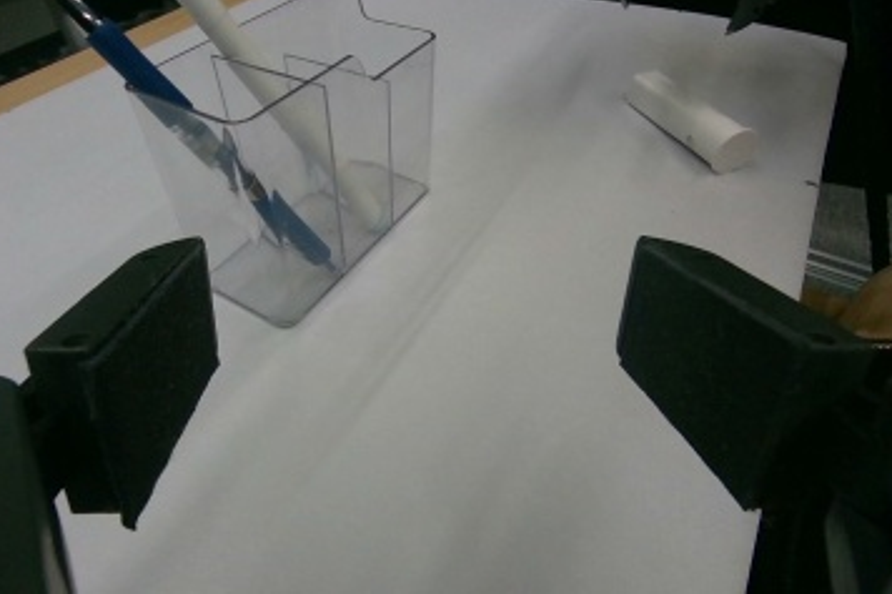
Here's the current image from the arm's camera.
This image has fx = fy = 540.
Question: Give the true size of the short white tube at pixel x=692, y=116 along its longest axis. Use inches. A rough figure will do. Reply in plain English.
Answer: The object referred to as the short white tube at pixel x=692, y=116 is roughly 4 inches long.

Question: Taking depth into account, what's the distance between the blue pen at pixel x=206, y=149 and the short white tube at pixel x=692, y=116? Use inches. A rough figure will do. Reply in plain English.
Answer: A straight line from the blue pen at pixel x=206, y=149 to the short white tube at pixel x=692, y=116 would be 11 inches long.

Question: Compute the depth of the white pen at pixel x=281, y=106 in camera coordinates. Use inches. A rough figure will do. Reply in plain English.
Answer: The range from the camera to the white pen at pixel x=281, y=106 is 7 inches.

Question: Would you say the short white tube at pixel x=692, y=116 or the blue pen at pixel x=206, y=149 is farther from the camera? Reply in plain English.
Answer: Of the short white tube at pixel x=692, y=116 and the blue pen at pixel x=206, y=149, the more distant from the viewpoint is the short white tube.

